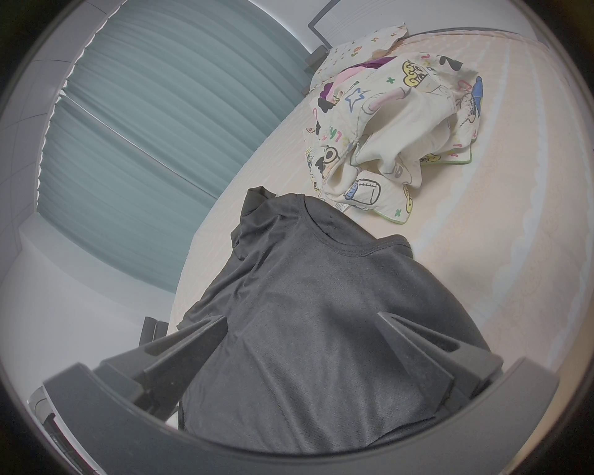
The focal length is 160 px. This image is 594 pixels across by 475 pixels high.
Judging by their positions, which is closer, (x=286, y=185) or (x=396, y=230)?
(x=396, y=230)

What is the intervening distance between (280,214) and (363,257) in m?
0.169

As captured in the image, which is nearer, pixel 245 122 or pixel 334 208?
pixel 334 208

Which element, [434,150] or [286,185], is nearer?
[434,150]

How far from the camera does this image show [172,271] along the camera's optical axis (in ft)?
5.841

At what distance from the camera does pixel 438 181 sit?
0.127 m

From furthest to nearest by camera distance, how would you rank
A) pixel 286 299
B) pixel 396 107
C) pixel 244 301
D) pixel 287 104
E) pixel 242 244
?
pixel 287 104 → pixel 242 244 → pixel 244 301 → pixel 286 299 → pixel 396 107

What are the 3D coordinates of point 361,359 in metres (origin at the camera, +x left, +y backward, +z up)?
(-0.050, -0.101, -0.094)

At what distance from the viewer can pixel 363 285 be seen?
0.432ft

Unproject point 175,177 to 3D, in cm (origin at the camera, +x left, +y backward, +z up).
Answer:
(116.1, -125.1, 58.2)

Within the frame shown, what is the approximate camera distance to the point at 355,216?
0.596 feet

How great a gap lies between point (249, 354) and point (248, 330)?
33 mm

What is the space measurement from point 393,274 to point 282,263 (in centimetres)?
14.2

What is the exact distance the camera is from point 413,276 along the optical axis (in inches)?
3.98

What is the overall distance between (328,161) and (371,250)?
90 millimetres

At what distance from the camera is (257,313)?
20.3 cm

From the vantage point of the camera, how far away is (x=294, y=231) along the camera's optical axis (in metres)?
0.228

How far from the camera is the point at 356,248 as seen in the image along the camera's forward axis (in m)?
0.148

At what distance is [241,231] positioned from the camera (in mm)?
323

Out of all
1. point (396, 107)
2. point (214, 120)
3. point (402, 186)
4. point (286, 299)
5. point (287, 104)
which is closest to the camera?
point (396, 107)

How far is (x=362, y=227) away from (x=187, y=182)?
1.699m

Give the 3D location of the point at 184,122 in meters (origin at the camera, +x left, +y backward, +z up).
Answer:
(0.978, -1.019, 1.002)

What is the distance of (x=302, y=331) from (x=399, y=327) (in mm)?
104
